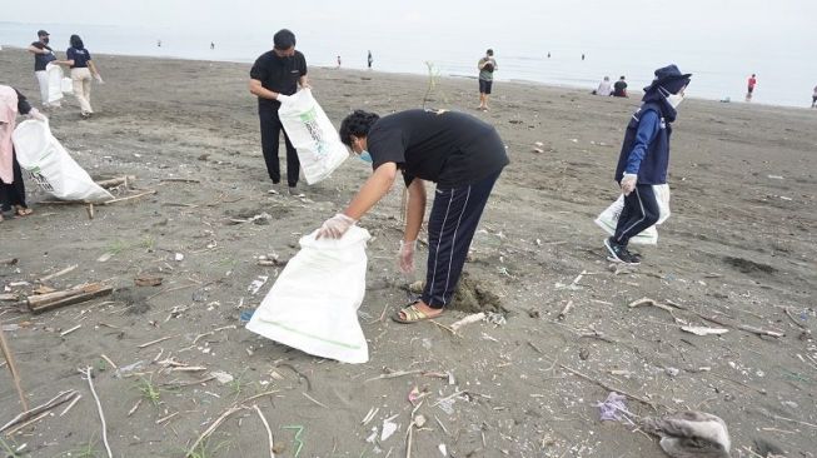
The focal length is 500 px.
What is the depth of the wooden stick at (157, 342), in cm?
298.6
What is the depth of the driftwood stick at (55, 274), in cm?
370.2
